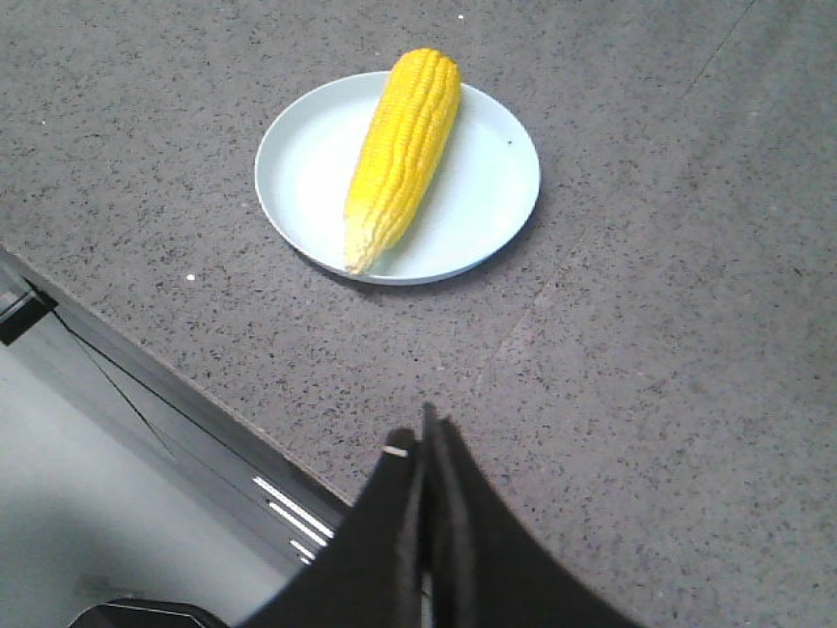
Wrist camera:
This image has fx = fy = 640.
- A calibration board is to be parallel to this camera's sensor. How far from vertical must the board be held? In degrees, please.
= 58
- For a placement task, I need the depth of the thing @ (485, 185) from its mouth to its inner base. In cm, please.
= 2
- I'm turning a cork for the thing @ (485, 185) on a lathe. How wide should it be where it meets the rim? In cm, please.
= 18
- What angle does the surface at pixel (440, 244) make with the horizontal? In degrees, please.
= 3
